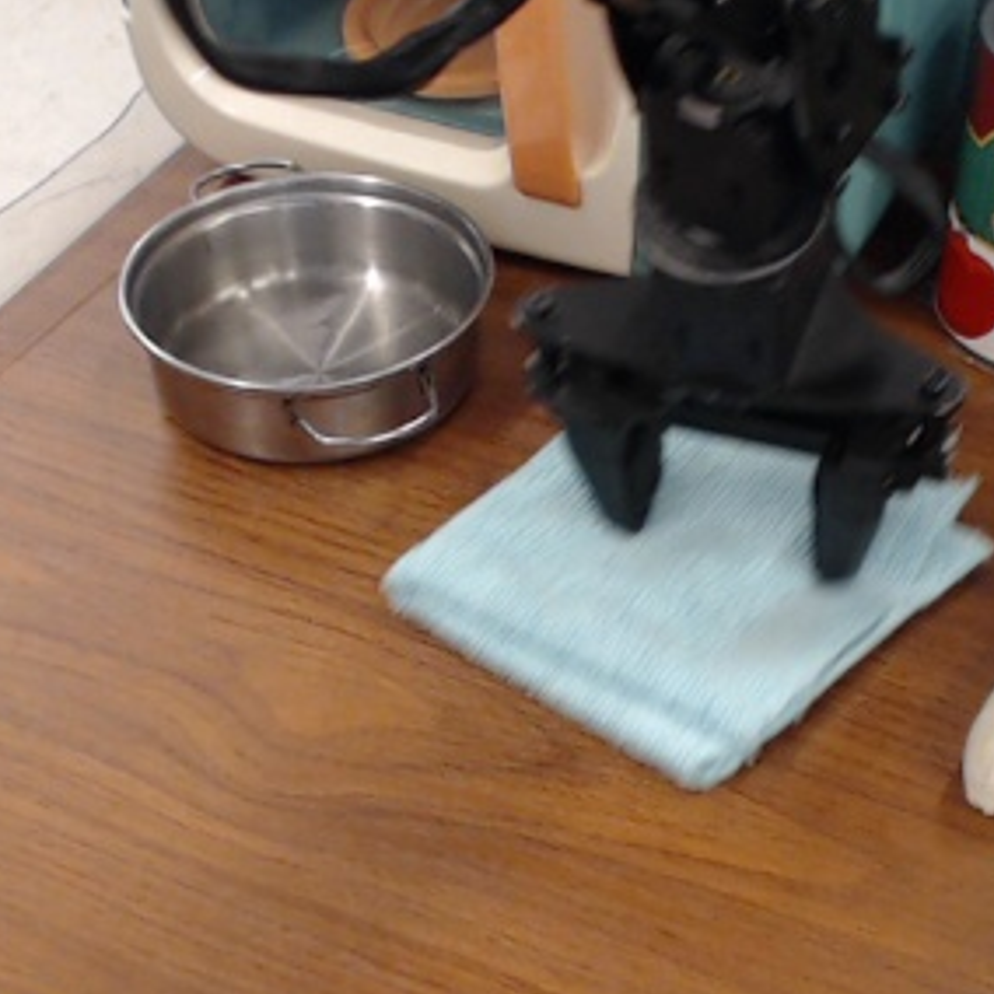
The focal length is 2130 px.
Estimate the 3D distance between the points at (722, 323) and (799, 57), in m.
0.08
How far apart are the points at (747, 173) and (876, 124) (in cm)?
3.4
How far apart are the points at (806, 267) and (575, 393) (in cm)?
6.3
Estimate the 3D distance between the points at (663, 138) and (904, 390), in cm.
8.2
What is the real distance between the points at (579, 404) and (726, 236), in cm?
7.1
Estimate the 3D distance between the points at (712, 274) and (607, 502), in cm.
9.7
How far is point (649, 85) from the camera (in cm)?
41.1
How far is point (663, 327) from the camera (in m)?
0.46
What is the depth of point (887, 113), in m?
0.43
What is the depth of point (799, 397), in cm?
46.7
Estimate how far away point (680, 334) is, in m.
0.46
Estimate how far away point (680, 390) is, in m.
0.49
